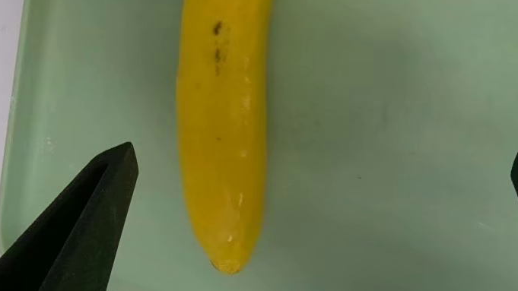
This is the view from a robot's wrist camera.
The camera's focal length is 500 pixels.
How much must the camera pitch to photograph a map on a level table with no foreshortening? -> 14 deg
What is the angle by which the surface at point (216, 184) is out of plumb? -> 80 deg
